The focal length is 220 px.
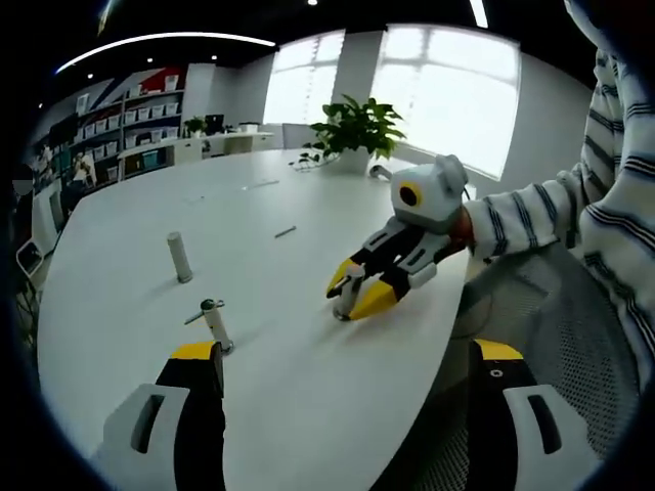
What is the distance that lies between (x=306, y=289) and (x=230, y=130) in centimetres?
380.3

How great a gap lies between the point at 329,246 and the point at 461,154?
2.34m

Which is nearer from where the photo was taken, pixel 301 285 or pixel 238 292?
pixel 238 292

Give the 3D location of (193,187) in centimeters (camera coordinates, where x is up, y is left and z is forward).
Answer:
(18.5, 43.7, 51.2)

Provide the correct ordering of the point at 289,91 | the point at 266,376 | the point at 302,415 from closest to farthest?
1. the point at 302,415
2. the point at 266,376
3. the point at 289,91

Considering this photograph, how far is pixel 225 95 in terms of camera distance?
3.65 m

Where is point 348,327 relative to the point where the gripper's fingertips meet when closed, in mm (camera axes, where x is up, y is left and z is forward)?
(-26, -3, 111)

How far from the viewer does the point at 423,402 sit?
0.16m

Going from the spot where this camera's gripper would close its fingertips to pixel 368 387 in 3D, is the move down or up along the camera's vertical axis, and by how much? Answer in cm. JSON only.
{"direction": "down", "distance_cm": 6.6}

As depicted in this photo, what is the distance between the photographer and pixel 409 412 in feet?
0.48

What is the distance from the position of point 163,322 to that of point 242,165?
2.591 feet

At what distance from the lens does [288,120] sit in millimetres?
3231

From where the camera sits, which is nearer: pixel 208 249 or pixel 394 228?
pixel 394 228

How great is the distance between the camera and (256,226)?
376 millimetres

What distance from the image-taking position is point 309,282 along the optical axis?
27.7 centimetres

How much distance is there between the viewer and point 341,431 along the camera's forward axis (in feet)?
0.42

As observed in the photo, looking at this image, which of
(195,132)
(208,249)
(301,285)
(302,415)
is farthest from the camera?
(195,132)

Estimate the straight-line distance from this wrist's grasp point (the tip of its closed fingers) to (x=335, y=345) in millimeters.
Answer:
97

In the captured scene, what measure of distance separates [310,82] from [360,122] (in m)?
2.94

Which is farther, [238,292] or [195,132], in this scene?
[195,132]

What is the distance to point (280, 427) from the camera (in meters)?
0.12

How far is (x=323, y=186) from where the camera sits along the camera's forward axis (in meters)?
0.65

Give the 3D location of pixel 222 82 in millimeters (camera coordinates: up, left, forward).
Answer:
(3987, 2836, 3375)

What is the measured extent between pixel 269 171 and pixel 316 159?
0.598 feet

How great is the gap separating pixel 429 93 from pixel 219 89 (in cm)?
463.8

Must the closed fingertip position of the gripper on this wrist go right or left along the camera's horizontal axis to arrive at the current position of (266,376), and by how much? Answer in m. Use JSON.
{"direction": "left", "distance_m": 0.070}

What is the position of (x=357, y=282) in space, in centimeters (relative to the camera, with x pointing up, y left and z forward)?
(-3.1, -1.5, 20.9)
